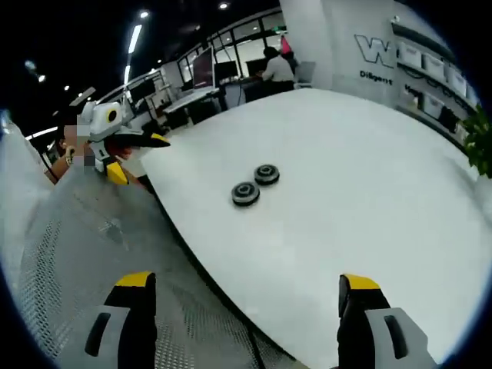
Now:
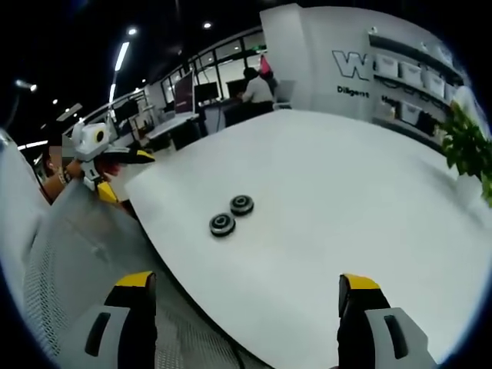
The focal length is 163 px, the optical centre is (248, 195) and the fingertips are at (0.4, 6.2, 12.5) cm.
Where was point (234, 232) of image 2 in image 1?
[258, 202]
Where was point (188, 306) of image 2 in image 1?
[203, 283]
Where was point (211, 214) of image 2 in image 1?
[234, 183]
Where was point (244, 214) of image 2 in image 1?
[268, 183]
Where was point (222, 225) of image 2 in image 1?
[246, 194]
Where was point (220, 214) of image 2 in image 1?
[243, 182]
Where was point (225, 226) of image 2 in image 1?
[249, 195]
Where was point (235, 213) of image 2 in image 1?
[259, 182]
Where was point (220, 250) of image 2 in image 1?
[242, 221]
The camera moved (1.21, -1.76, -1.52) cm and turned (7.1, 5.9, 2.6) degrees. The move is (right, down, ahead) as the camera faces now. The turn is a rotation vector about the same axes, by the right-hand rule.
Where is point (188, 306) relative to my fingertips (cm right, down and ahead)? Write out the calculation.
Match in image 1: (203, 283)
Lens distortion: too large to triangulate
Depth ≈ 17.6 cm
Right of the camera ≈ -8.2 cm
Down from the camera ≈ 15.4 cm
Offset = (right, down, depth) - fingertips = (-8.2, 15.4, 17.6) - (0.4, 6.2, 12.5) = (-8.6, 9.2, 5.1) cm
Between the fingers? no
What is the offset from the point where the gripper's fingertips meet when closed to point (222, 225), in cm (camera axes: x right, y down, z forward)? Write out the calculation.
Match in image 1: (246, 194)
Lens distortion: small
With the camera's turn undone = (246, 194) rotated by (-7.1, -5.9, -2.6) degrees = (229, 215)
Shift in y = 215 - 225 = -10 px
Pixels from centre = 215 - 195 = 20 px
Depth = (focal length × move down - pixels from centre × move ahead) / shift = (163 × (-1.76) - 20 × (-1.52)) / (-10) = (-286.88 - (-30.4)) / (-10) = -256.48 / (-10) = 25.6 cm
Right of the camera ≈ -4.1 cm
Down from the camera ≈ 4.9 cm
Offset = (right, down, depth) - fingertips = (-4.1, 4.9, 25.6) - (0.4, 6.2, 12.5) = (-4.5, -1.3, 13.1) cm
Between the fingers? no
